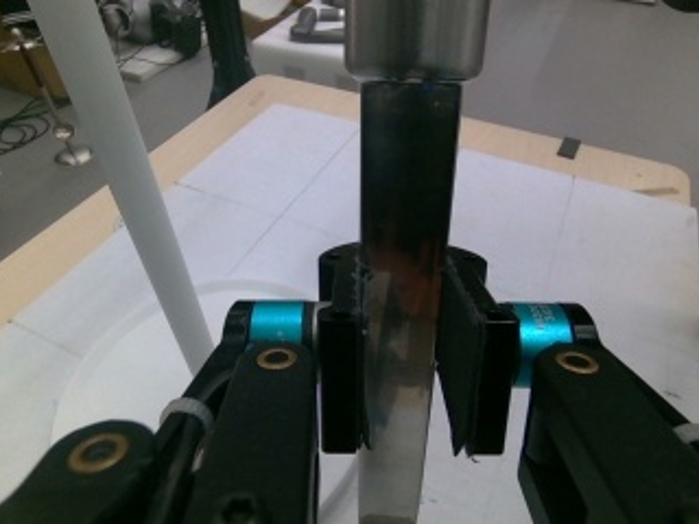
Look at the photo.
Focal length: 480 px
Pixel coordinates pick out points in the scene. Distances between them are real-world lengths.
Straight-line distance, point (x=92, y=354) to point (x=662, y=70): 2.73 m.
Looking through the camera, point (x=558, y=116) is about 1.93 m away.
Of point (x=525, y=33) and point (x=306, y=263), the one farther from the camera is point (x=525, y=33).
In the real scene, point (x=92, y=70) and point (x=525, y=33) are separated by 2.87 m, point to point.
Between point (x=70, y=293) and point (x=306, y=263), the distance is 0.20 m.
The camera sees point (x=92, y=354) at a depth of 0.34 m.
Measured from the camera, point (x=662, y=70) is 2.25 m away.
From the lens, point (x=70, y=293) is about 0.40 m away.
